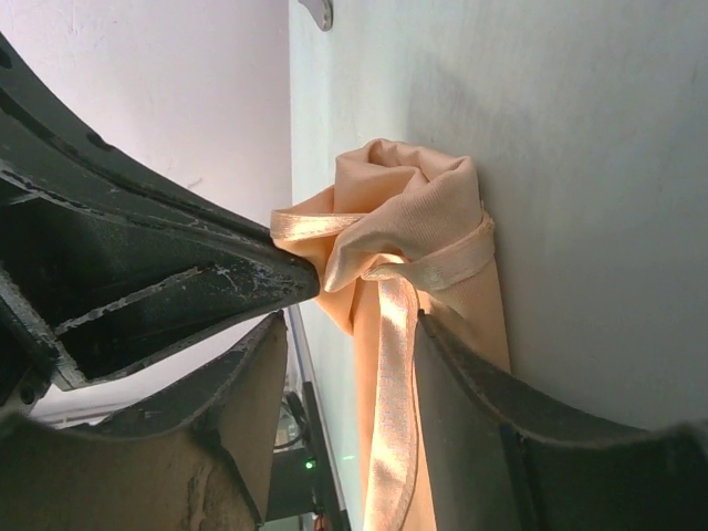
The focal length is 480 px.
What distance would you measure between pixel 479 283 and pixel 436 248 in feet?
0.045

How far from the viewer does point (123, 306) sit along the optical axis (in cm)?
15.0

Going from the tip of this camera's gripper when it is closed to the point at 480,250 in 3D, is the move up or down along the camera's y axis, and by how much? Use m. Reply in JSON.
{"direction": "up", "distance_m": 0.021}

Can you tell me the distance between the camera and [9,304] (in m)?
0.129

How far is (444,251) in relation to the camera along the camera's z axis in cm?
11.7

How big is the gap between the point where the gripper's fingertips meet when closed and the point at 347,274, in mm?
16

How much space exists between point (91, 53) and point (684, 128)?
0.558 metres

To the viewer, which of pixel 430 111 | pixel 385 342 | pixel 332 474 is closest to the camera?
pixel 430 111

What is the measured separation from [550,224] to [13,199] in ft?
0.432

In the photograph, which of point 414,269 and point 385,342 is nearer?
point 414,269

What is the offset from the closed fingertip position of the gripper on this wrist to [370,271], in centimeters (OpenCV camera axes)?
(0.6, -1.5, -0.9)

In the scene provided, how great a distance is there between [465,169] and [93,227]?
104 mm

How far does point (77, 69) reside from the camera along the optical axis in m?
0.488

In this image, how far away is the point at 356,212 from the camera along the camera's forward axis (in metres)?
0.143

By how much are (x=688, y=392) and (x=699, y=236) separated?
0.023 meters

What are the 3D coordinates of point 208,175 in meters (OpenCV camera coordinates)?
(-0.180, -0.112, 0.591)

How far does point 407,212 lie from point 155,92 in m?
0.494

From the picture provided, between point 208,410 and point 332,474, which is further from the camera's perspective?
point 332,474

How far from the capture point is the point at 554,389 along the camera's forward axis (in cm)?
10.1

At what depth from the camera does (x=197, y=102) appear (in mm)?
536

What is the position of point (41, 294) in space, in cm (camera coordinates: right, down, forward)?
(-8.9, 0.8, 13.4)

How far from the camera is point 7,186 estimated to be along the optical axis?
12.1cm

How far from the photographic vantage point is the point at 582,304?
0.089 m

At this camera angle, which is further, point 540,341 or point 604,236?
point 540,341

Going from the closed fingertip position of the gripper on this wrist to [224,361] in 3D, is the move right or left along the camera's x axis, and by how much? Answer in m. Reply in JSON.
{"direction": "left", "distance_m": 0.026}

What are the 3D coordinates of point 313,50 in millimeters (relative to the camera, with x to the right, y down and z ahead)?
(-28, -148, 328)

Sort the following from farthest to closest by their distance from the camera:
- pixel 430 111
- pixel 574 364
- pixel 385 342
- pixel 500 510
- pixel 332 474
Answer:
pixel 332 474
pixel 385 342
pixel 430 111
pixel 574 364
pixel 500 510
